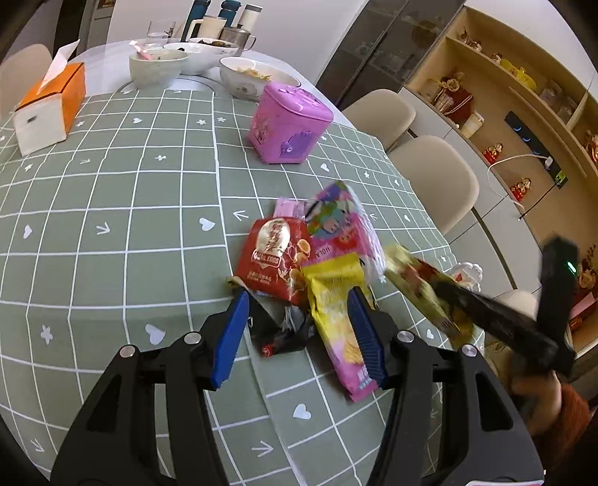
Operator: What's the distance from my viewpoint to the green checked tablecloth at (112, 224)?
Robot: Roughly 15.2 centimetres from the viewpoint.
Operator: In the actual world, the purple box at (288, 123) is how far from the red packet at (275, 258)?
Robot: About 15.5 centimetres.
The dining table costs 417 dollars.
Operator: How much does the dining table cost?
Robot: The dining table costs 417 dollars.
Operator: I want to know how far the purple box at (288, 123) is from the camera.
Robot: Its depth is about 23.7 centimetres.
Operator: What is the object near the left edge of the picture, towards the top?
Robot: It is a tissue box with a tissue sticking out of the top.
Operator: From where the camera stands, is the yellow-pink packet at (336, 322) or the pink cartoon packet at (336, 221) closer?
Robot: The yellow-pink packet is nearer.
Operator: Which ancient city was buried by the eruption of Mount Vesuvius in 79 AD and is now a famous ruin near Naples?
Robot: Pompeii
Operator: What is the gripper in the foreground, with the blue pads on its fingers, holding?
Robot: Nothing
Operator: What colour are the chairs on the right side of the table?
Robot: The chairs are beige.
